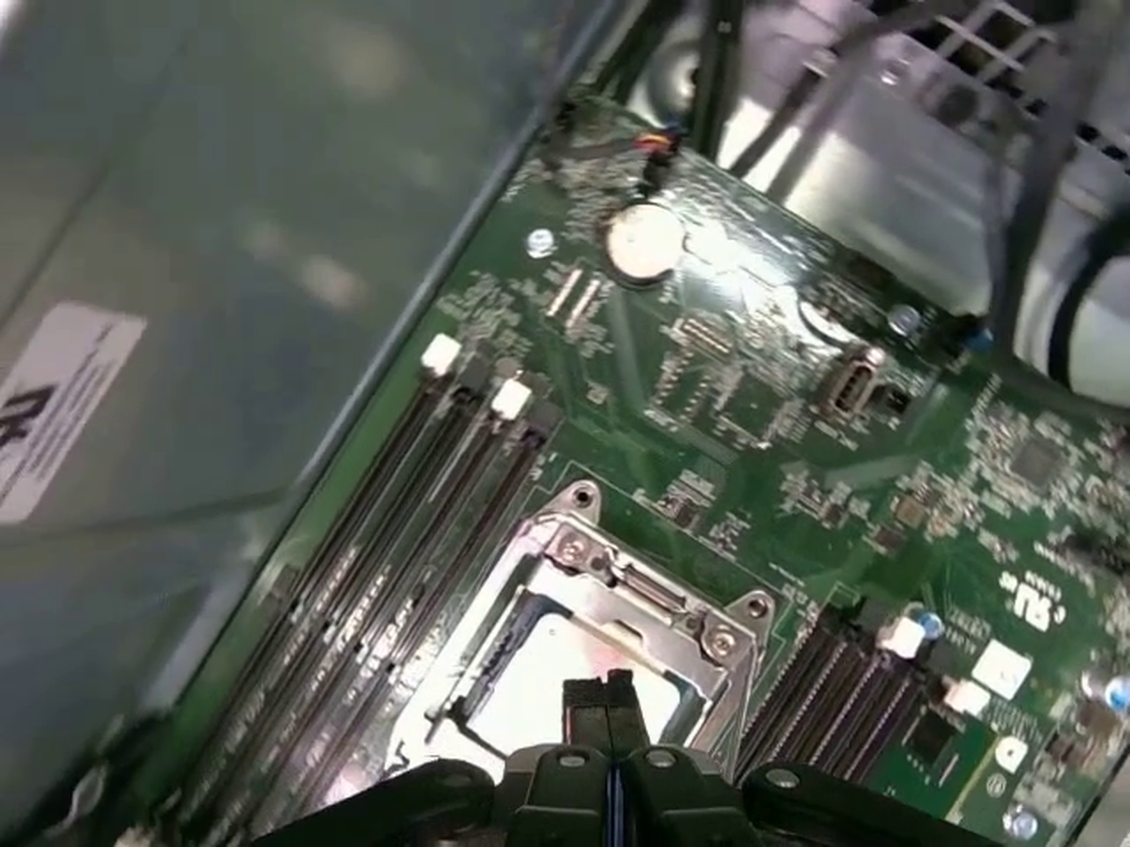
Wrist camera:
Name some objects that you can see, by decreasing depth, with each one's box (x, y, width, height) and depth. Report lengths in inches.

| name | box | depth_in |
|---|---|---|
| black cable | [1047, 205, 83, 183] | 7.8 |
| black cable | [687, 0, 58, 161] | 7.8 |
| black cable | [556, 138, 83, 23] | 7.5 |
| green motherboard | [132, 148, 998, 697] | 7.5 |
| black memory slot | [185, 378, 263, 407] | 7.4 |
| black memory slot | [184, 374, 305, 452] | 7.3 |
| black memory slot | [235, 420, 268, 408] | 7.3 |
| black memory slot | [736, 621, 103, 155] | 7.3 |
| black memory slot | [779, 646, 90, 118] | 7.3 |
| black memory slot | [821, 656, 81, 122] | 7.3 |
| black memory slot | [844, 674, 78, 108] | 7.2 |
| black cable | [989, 349, 141, 76] | 7.0 |
| black cable | [989, 0, 136, 353] | 4.7 |

